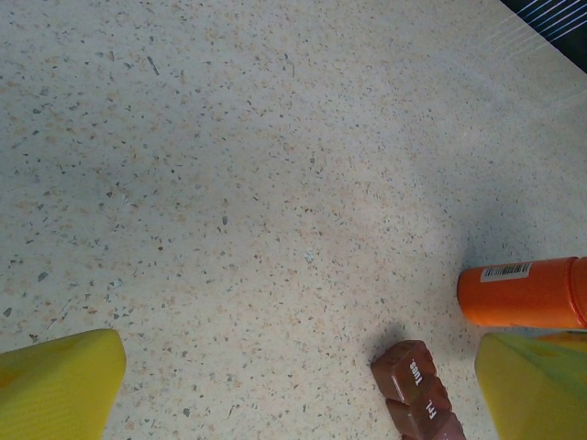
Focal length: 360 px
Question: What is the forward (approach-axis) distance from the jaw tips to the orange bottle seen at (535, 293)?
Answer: Estimated 5.8 in.

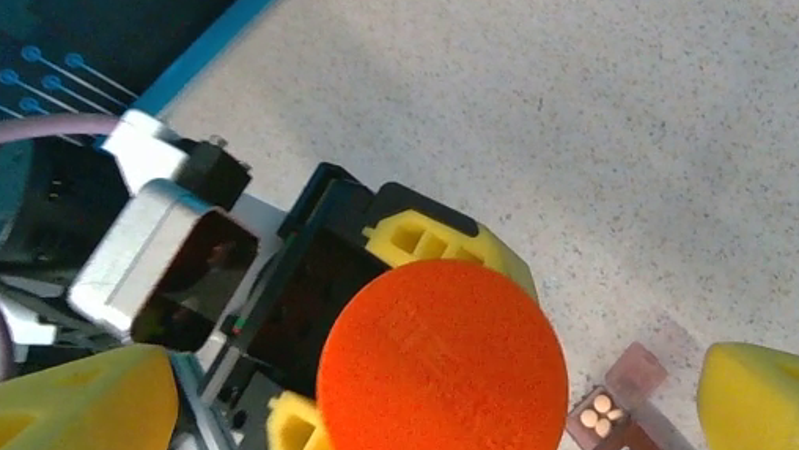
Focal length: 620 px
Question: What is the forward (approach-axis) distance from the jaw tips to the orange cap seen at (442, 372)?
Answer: Estimated 0.7 in.

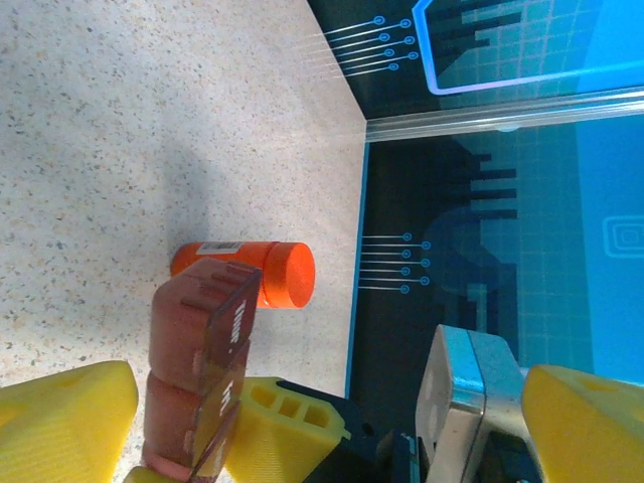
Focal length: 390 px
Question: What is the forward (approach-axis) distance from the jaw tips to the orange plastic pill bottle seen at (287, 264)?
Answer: Estimated 6.9 in.

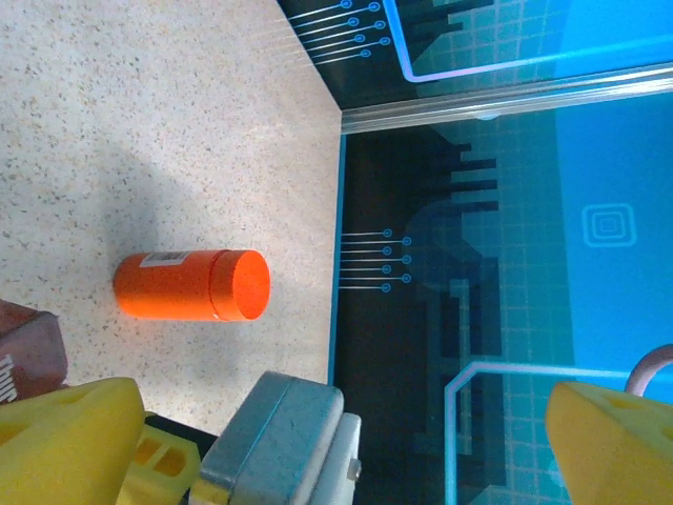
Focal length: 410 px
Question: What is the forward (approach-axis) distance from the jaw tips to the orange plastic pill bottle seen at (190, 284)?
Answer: Estimated 6.8 in.

